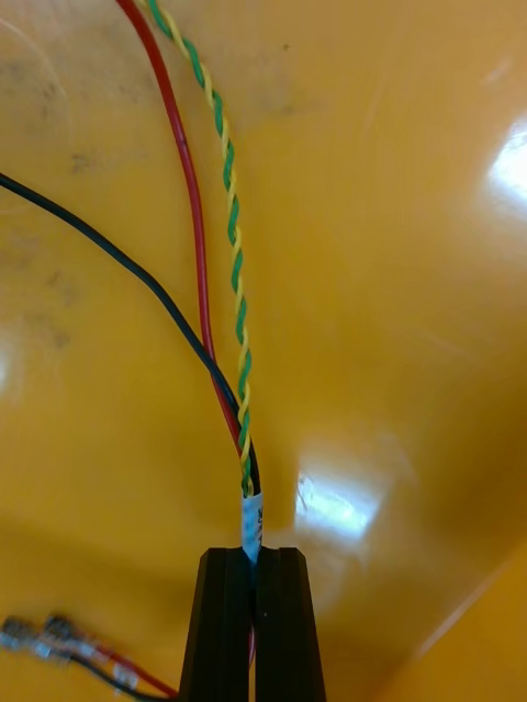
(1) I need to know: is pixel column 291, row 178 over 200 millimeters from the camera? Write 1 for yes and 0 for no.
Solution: 0
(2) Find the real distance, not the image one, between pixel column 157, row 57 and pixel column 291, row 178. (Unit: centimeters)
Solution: Approx. 3.0 centimeters
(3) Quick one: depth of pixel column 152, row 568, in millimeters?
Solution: Approx. 118 millimeters
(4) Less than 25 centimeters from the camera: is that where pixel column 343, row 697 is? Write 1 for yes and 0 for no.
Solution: 1
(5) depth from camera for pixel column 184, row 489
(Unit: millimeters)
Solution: Approx. 107 millimeters
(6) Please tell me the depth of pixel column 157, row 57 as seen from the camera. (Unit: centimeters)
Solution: Approx. 7.2 centimeters
